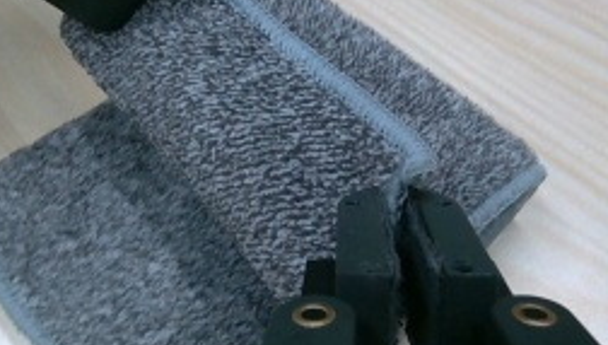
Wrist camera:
**Question:** What is the true 3D distance from point (112, 121) to the towel at (237, 114), in inches?
**Answer:** 3.5 inches

**Question:** Tell me by how much point (13, 261) is farther from the camera than point (215, 129). In inches, please.
**Answer:** 1.9 inches

**Question:** closer one? point (191, 131) / point (112, 121)
**Answer:** point (191, 131)

**Question:** Between point (42, 232) and the towel at (237, 114), what's closest to the camera?
**Answer:** the towel at (237, 114)

**Question:** Find the depth of point (365, 158). In inches, please.
**Answer:** 3.8 inches

**Question:** Depth reading at point (423, 249), in inches?
**Answer:** 3.1 inches

**Question:** Length of the straight line joining point (423, 249) and point (42, 232), in inches?
**Answer:** 5.2 inches

**Question:** Give the 3D distance separating point (365, 158) and point (215, 129). In inches, please.
**Answer:** 1.4 inches

